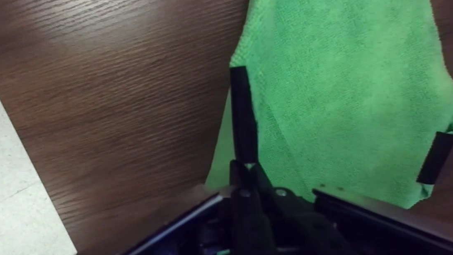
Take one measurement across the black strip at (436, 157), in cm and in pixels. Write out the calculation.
Actual size ~ 5.0 cm
Edges: (426, 183), (447, 133)
Size in the image = sqrt((447 - 426)**2 + (183 - 133)**2) = 54 px
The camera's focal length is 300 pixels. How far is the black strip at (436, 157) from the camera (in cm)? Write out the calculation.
Distance from the camera = focal length * actual size / size in the image = 300 * 5.0 / 54 = 27.8 cm
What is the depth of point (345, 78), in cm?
26.9
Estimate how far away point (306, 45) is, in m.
0.261
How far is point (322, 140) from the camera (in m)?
0.287
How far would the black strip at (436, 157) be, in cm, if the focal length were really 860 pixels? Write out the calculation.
Distance from the camera = focal length * actual size / size in the image = 860 * 5.0 / 54 = 79.6 cm
